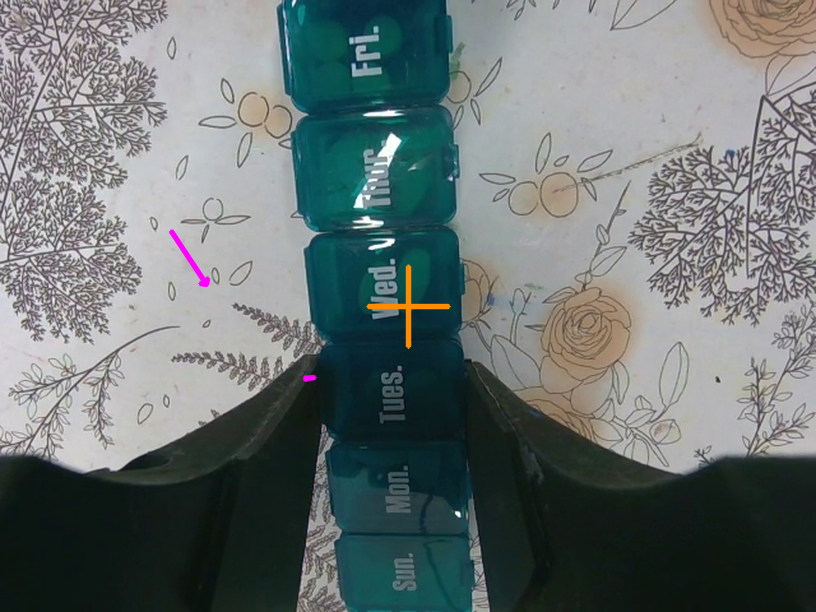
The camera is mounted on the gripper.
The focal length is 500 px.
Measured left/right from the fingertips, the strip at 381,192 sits 0.3 centimetres to the left.
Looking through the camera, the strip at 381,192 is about 12.2 centimetres away.
